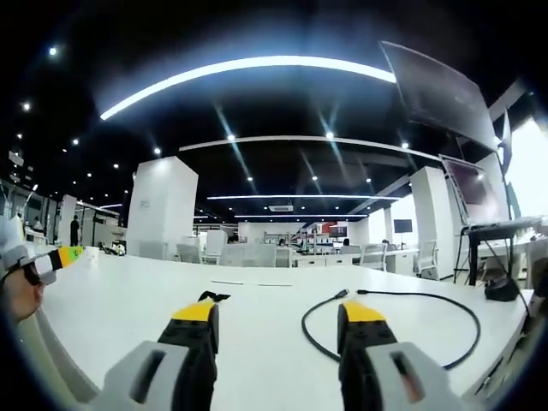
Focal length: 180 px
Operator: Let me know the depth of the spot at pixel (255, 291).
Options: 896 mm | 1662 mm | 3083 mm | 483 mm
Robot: 483 mm
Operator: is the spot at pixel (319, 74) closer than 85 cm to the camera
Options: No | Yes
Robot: No
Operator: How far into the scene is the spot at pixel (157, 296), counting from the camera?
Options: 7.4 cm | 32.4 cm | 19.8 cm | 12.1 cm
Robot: 32.4 cm
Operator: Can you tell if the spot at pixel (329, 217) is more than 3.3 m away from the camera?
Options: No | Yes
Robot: Yes
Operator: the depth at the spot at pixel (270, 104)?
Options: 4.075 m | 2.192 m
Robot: 2.192 m
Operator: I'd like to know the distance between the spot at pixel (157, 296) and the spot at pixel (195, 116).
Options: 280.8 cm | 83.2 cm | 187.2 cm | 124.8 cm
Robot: 280.8 cm
